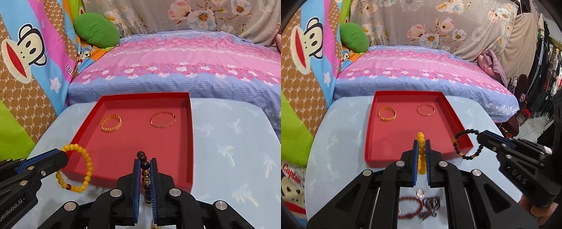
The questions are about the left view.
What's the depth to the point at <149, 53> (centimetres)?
68.7
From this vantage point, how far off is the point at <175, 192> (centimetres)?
7.5
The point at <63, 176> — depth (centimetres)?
27.9
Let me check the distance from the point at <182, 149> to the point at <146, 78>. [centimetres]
28.1
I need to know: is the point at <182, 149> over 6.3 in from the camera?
yes
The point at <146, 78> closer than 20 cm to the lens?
no
